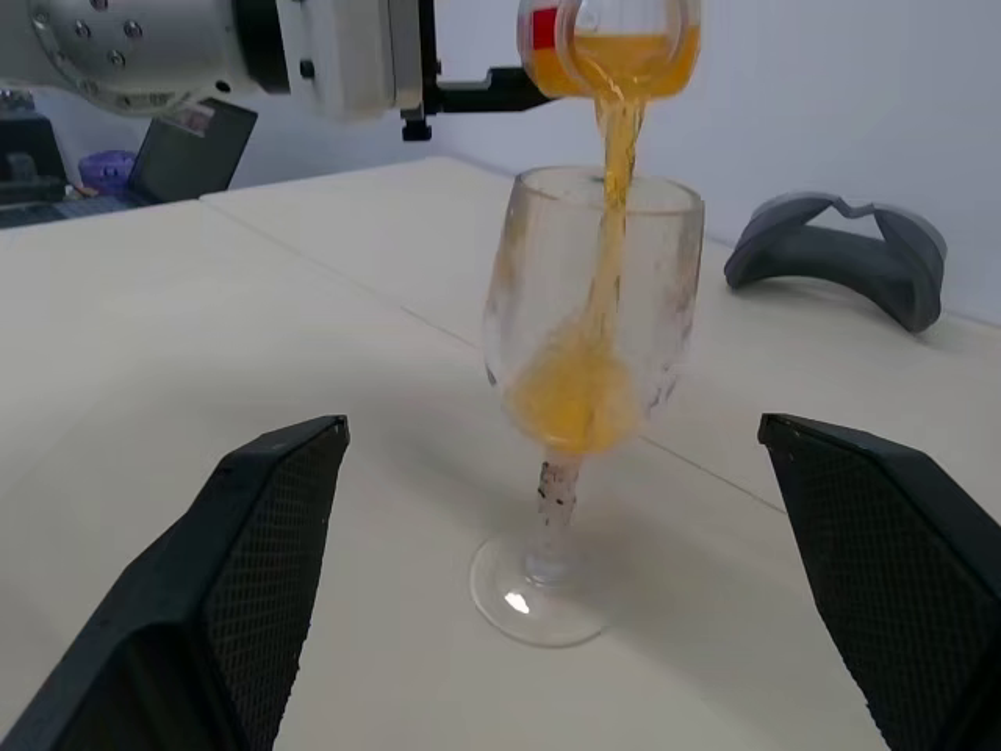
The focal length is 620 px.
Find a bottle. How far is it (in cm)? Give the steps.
Position in the image: (585, 47)
Edges: (520, 50), (698, 50)
Span in pixels = 698 - 520 = 178 px
Physical span ≈ 6.2 cm
Depth = focal length × physical span / span in pixels = 620 × 6.2 / 178 = 21.6 cm
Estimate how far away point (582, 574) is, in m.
0.279
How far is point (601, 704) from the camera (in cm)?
22.8
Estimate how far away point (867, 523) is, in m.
0.075
